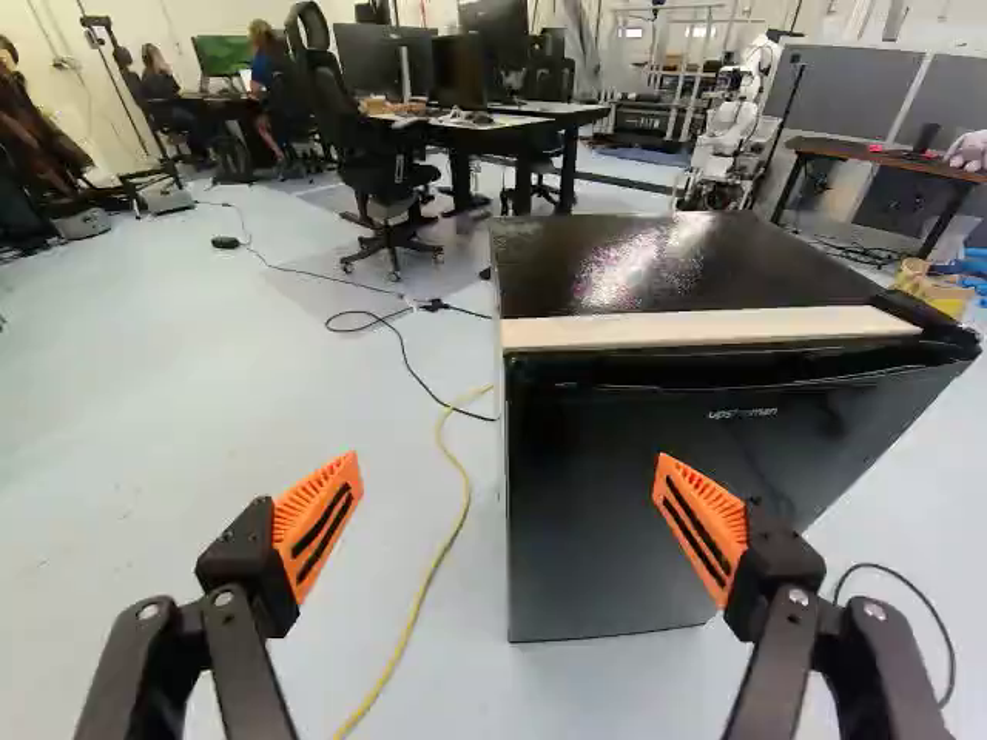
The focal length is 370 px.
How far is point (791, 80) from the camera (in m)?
2.35
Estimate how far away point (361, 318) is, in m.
1.86
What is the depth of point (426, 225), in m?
2.91
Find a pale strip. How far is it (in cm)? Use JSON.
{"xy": [711, 329], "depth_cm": 35.7}
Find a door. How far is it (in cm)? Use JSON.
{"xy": [602, 511], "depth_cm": 46.0}
